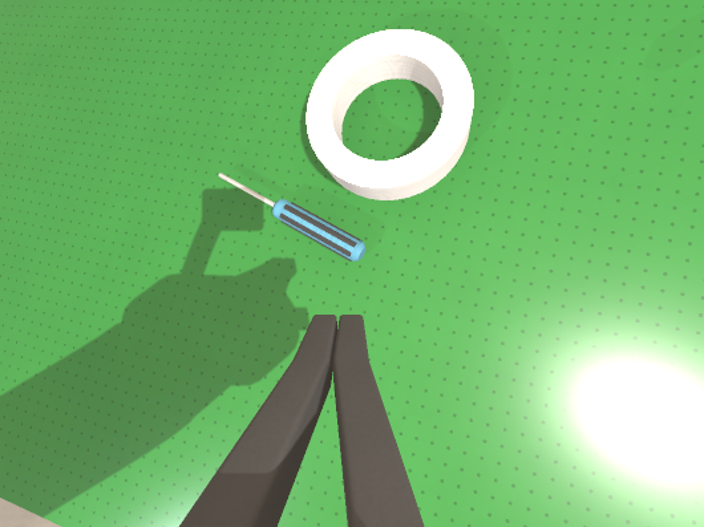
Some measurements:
| range to the surface at (583, 78) from gripper tips | 244 mm |
| distance from fingertips to the screwdriver near (311, 226) | 142 mm |
| measured fingertip distance to the roll of tape near (375, 68) | 213 mm |
| the surface at (79, 236) ahead of fingertips along the approach axis | 192 mm |
